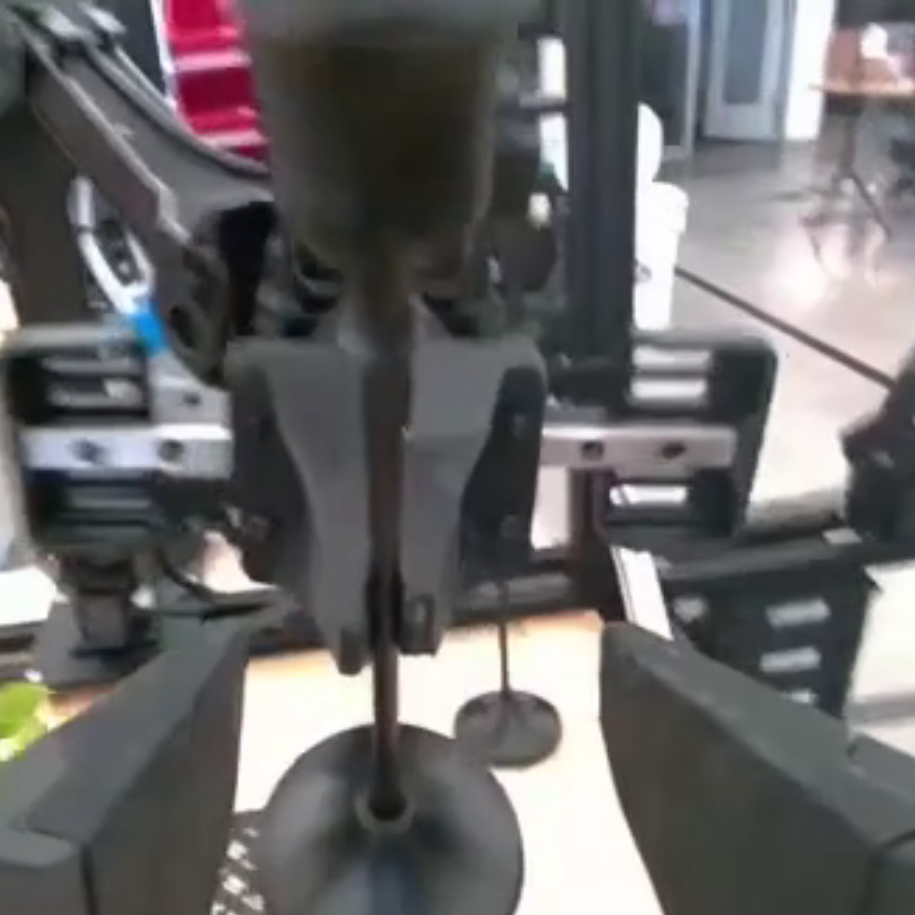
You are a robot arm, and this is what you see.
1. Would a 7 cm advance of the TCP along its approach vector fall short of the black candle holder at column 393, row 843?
yes
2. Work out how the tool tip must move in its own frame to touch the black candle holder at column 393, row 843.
right: 0.2 cm, down: 10.6 cm and forward: 9.5 cm
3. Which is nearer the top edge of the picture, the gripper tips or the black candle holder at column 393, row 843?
the gripper tips
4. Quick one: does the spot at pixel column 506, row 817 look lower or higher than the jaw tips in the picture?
lower
